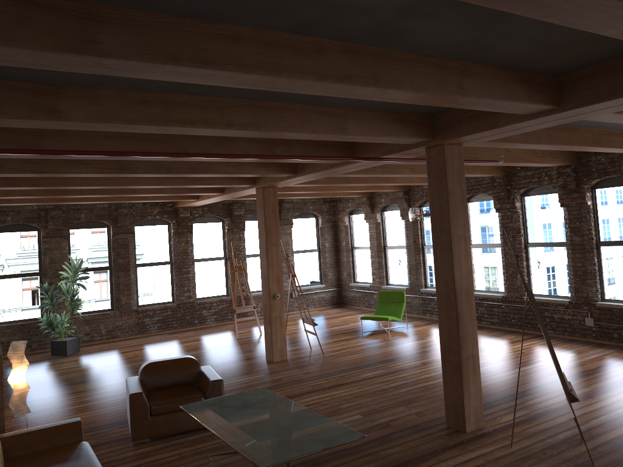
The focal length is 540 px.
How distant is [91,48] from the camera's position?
8.44 ft

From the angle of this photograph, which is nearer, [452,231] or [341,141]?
[452,231]

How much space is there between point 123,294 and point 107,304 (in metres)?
0.45

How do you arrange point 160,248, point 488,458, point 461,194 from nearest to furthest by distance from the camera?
1. point 488,458
2. point 461,194
3. point 160,248

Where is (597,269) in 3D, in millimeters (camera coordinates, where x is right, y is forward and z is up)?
(5006, 9445, -1060)

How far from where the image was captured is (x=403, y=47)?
3.54 metres

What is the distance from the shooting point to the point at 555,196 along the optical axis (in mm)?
10192

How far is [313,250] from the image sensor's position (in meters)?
15.8

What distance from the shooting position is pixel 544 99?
440 centimetres

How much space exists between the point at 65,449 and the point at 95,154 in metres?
2.67

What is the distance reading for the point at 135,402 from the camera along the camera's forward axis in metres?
5.99

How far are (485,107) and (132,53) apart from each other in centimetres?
282

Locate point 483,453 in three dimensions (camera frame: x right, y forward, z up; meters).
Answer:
(1.65, 5.17, -2.35)

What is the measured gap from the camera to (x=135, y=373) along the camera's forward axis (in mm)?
9321

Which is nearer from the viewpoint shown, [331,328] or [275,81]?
[275,81]

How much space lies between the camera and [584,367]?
25.8 feet

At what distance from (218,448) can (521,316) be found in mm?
7169

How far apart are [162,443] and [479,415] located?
347 centimetres

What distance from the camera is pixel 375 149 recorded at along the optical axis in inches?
261

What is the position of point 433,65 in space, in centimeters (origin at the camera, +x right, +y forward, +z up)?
(85, 376, 100)

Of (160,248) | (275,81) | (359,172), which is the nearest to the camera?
(275,81)

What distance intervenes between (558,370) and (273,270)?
18.1ft

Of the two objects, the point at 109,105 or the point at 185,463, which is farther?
the point at 185,463
